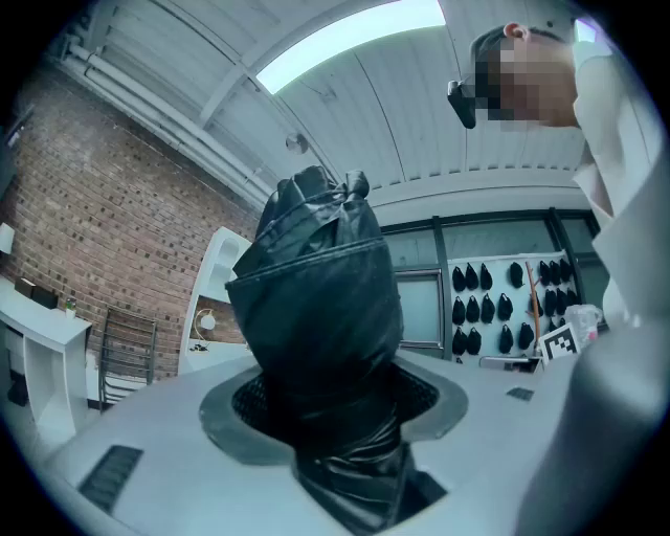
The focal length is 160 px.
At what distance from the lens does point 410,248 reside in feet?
6.63

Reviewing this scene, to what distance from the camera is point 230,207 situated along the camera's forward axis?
5.513 ft

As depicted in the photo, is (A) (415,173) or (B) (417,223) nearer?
(A) (415,173)

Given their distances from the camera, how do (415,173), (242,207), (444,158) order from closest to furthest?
(444,158) < (415,173) < (242,207)

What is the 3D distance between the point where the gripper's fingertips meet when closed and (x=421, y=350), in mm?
1720

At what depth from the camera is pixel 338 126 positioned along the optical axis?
4.079 feet

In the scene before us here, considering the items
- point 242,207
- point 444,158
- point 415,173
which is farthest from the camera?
point 242,207

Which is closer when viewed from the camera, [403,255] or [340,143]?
[340,143]

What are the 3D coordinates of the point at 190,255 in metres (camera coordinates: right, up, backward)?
(-1.478, 0.143, -1.273)

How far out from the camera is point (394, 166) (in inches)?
62.59

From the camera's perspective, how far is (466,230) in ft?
5.33

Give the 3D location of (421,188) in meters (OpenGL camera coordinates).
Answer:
(1.037, 0.981, -1.651)

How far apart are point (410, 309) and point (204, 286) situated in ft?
6.84

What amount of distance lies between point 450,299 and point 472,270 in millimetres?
451

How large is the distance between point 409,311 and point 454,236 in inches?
43.77

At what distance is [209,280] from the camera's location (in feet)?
3.93

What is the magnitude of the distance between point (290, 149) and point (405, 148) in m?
1.16

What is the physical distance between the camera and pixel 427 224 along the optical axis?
1907mm

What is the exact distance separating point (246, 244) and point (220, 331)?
1.02 metres

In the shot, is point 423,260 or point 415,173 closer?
point 415,173

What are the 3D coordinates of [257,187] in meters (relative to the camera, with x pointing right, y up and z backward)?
(-0.940, 0.988, -1.662)

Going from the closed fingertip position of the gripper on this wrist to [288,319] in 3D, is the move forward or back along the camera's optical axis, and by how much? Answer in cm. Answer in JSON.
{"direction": "back", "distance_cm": 4.2}

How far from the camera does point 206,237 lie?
1430mm

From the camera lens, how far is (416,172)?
5.209 feet

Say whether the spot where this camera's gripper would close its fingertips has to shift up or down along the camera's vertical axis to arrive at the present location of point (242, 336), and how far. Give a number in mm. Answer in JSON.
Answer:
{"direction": "down", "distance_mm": 764}

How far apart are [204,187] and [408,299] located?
2.69 m

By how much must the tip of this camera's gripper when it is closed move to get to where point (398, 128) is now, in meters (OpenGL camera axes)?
(0.593, 1.411, -1.040)
